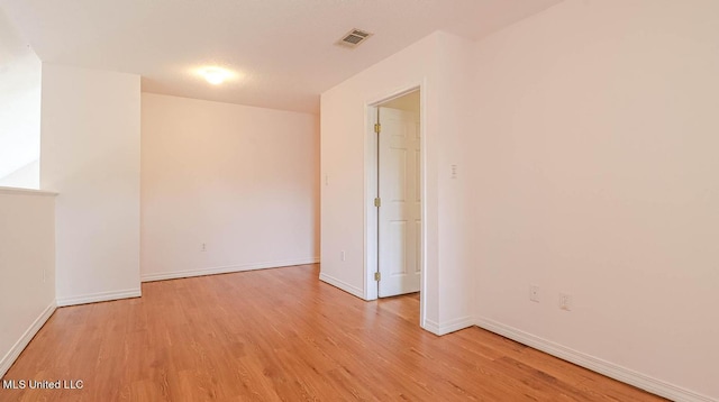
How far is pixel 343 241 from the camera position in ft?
13.6

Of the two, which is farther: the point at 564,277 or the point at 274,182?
the point at 274,182

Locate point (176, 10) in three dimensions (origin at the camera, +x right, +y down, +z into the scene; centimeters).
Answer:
(-129, -135, 249)

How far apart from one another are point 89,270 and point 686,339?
482 centimetres

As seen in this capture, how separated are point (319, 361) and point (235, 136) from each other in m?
3.77

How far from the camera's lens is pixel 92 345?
8.41 ft

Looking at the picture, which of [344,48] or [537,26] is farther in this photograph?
[344,48]

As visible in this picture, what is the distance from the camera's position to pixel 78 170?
3566 mm

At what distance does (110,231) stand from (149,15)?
7.56ft

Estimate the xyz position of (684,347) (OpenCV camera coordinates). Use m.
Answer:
(1.70, 0.77, 1.84)

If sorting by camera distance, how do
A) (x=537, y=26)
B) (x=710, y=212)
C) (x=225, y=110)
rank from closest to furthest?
(x=710, y=212), (x=537, y=26), (x=225, y=110)

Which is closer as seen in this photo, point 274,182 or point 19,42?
point 19,42

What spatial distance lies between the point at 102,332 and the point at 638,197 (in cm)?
386

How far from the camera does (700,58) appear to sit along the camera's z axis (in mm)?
1799

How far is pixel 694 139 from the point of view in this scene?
1.81 meters

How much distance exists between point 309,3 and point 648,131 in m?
2.23

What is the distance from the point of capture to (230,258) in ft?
16.7

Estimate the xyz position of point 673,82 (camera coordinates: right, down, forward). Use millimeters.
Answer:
(1679, -634, 1884)

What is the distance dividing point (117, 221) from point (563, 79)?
14.1 feet

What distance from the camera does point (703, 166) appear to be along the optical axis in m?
1.79

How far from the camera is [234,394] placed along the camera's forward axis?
1919 millimetres

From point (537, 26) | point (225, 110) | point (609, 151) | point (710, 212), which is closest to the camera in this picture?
point (710, 212)

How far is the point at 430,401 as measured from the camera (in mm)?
1852
